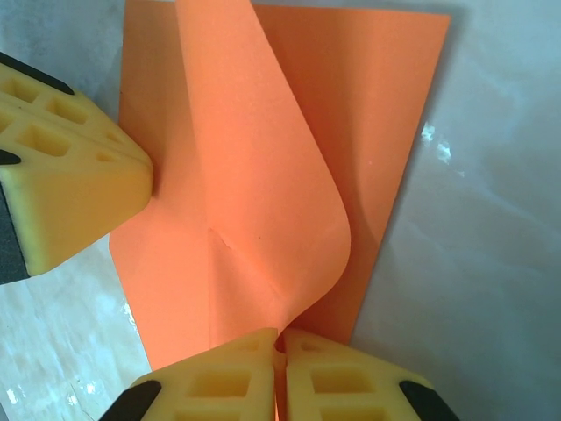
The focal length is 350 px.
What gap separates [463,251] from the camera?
2.65 inches

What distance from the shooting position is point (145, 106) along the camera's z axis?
0.358 ft

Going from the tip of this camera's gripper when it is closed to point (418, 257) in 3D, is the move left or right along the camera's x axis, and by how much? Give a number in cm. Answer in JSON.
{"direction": "right", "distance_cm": 2.8}

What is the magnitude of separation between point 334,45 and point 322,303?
2.35 inches

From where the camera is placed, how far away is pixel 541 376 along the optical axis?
6.4 cm

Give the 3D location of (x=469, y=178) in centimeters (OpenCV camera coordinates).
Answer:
(3.6, -0.7, 6.5)

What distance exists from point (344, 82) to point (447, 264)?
43mm

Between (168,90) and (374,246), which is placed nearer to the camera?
(374,246)

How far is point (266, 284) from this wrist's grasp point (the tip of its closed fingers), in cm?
1.7

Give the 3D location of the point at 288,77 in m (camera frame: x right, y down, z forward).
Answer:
(0.002, -0.032, 0.080)

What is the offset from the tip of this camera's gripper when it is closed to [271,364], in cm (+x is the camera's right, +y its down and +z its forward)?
(-0.3, -0.5, -2.3)

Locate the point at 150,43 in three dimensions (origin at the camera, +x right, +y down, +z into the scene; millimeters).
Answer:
(-40, -52, 103)

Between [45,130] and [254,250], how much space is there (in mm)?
64

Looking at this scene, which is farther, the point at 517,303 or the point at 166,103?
the point at 166,103

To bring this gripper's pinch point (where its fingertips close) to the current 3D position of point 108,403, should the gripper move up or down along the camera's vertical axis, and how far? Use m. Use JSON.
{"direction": "down", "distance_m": 0.050}

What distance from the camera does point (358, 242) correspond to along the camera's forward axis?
78 millimetres

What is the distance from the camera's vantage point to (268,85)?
83 mm

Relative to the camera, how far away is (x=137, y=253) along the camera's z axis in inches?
4.90

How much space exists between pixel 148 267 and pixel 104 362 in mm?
63

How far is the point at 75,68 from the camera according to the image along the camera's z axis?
0.127m

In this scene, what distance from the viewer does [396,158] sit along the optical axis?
7.1 centimetres

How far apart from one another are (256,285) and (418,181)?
0.167 ft

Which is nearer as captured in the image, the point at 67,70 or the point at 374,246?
the point at 374,246

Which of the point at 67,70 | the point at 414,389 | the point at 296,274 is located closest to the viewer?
the point at 414,389

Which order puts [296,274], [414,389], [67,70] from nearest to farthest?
[414,389] < [296,274] < [67,70]

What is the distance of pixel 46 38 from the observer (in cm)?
13.4

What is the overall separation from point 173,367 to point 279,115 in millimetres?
60
